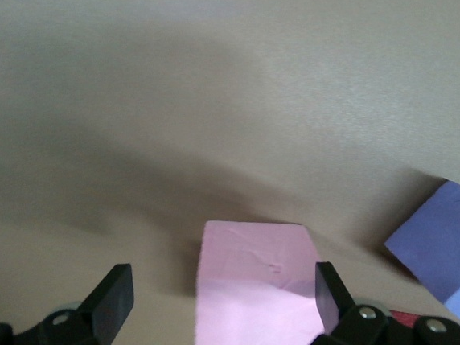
**Question:** Which one is less far from the gripper tips: the purple block at (447, 244) or the pale pink block at (256, 270)?
**Answer:** the pale pink block

